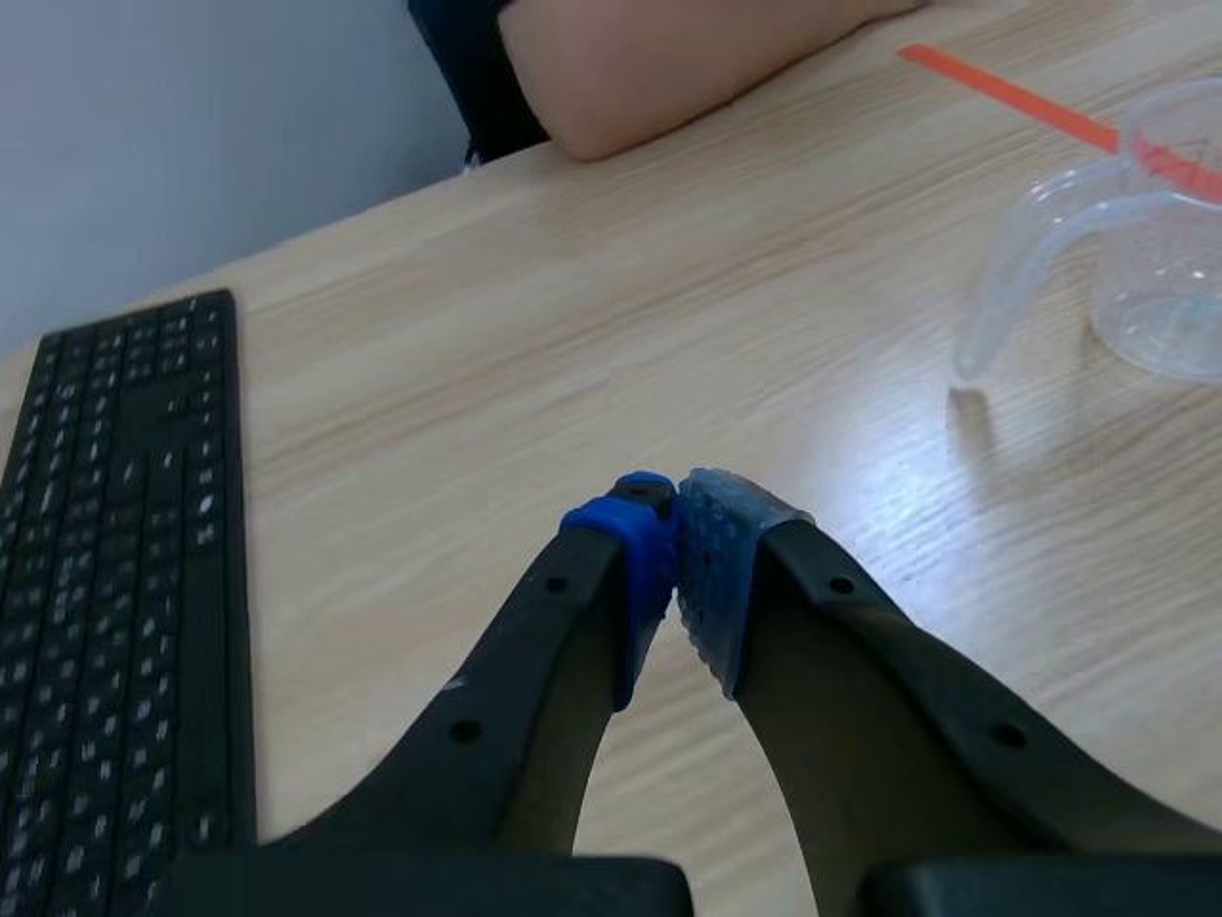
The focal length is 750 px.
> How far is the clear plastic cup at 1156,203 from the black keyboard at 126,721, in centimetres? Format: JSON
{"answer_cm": 40.1}
